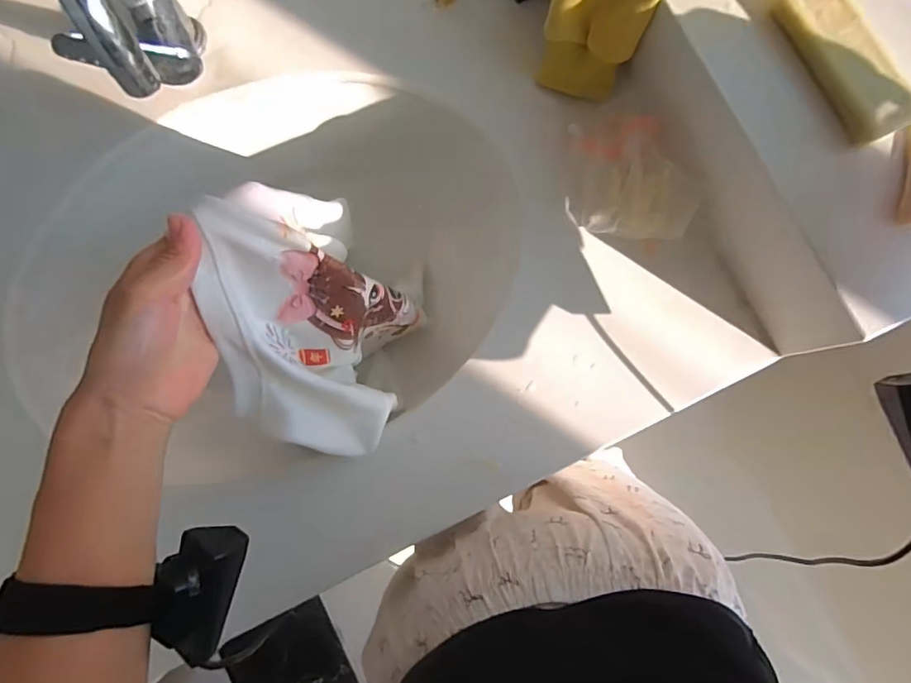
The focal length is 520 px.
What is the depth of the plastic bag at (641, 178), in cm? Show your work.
Edges: (566, 198), (700, 198)
Actual size ≈ 12.1 cm
Apparent size = 700 - 566 = 134 px
Depth = focal length * actual size / apparent size = 520 * 12.1 / 134 = 47.0 cm
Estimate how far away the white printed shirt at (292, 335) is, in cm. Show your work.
Edges: (306, 194), (306, 447)
Actual size ≈ 19.7 cm
Apparent size = 447 - 194 = 253 px
Depth = focal length * actual size / apparent size = 520 * 19.7 / 253 = 40.5 cm
